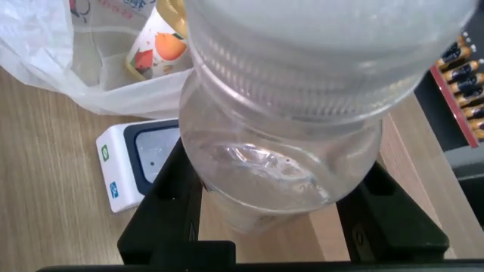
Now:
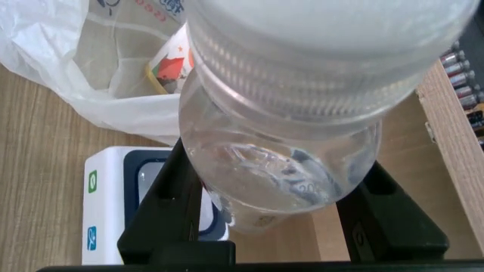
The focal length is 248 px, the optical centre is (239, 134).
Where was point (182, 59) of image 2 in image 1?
[151, 50]
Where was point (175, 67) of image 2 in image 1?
[147, 58]
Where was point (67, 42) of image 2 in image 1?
[66, 57]
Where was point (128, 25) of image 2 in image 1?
[102, 28]
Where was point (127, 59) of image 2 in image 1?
[108, 57]
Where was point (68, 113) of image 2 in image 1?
[74, 108]
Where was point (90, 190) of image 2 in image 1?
[104, 159]
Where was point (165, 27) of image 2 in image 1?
[134, 23]
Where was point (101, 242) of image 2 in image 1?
[121, 193]
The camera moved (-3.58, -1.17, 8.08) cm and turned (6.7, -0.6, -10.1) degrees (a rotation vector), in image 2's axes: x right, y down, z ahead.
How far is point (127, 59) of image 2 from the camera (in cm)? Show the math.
In image 1: (108, 57)
Lens distortion: small
Corrected for the turn = (108, 57) rotated by (-6.7, 0.6, 10.1) degrees = (128, 68)
Shift in y = 68 − 59 = 9 px, too small to triangulate
Estimated depth ≈ 29.8 cm
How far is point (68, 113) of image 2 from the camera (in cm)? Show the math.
In image 1: (74, 108)
Lens distortion: small
Corrected for the turn = (74, 108) rotated by (-6.7, 0.6, 10.1) degrees = (84, 109)
Shift in x = 84 − 68 = 16 px
Pixels from centre = 84 − 239 = -155 px
Depth = (focal length × move right − pixels from centre × move ahead) / shift = (248 × (-3.58) − (-155) × 8.08) / 16 = (-887.84 − (-1252.4)) / 16 = 364.56 / 16 = 22.8 cm
